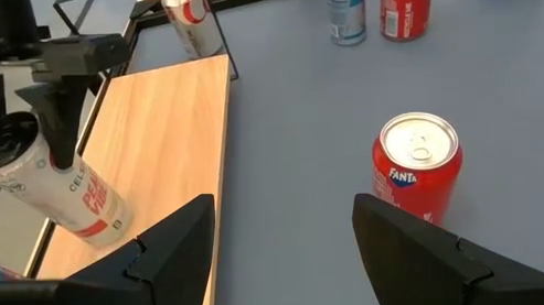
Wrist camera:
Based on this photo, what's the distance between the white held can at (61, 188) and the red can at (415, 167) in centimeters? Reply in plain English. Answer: Close to 27.1 cm.
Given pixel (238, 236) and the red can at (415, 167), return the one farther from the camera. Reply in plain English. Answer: Pixel (238, 236), it's more distant.
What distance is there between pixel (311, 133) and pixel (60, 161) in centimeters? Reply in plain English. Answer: I get 28.7 cm.
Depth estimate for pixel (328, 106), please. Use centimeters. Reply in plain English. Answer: Looks like 47.8 cm.
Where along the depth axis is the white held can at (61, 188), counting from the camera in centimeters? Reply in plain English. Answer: 27.5 cm.
